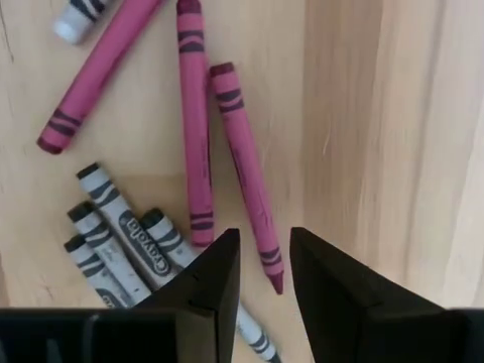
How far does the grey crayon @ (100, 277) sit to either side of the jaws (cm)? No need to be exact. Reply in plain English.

That's 6 cm to the left.

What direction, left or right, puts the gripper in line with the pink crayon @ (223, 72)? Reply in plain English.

left

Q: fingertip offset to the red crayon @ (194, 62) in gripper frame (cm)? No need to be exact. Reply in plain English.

Head 2 cm to the left, 6 cm up and 2 cm forward.

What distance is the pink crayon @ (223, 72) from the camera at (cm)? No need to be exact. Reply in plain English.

Depth: 11 cm.

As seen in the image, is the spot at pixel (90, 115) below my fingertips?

No.

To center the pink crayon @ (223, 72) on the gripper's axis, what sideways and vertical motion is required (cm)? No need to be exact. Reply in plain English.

To line the gripper up with the pink crayon @ (223, 72) in its own frame, it should move 2 cm to the left and 5 cm up.

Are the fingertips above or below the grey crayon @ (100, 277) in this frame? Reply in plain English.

The fingertips appear above the grey crayon @ (100, 277) in the frame.

